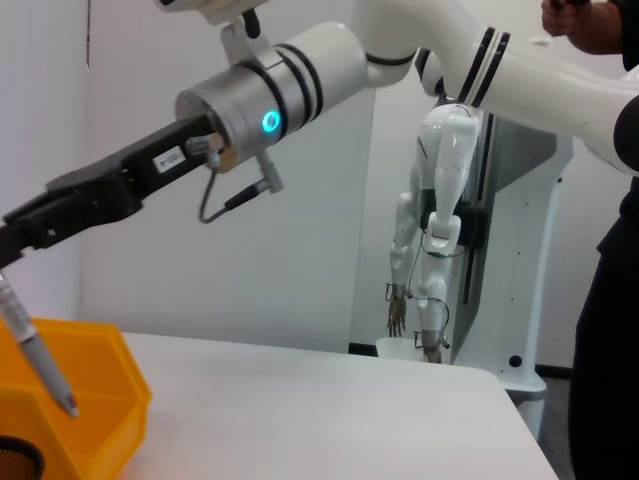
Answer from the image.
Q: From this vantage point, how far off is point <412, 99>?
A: It's about 271.0 cm away.
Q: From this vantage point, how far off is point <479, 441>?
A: It's about 63.2 cm away.
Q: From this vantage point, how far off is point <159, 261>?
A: It's about 90.4 cm away.
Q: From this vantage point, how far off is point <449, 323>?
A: It's about 220.6 cm away.
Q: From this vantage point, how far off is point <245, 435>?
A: It's about 60.3 cm away.
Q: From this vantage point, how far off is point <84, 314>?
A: It's about 91.8 cm away.
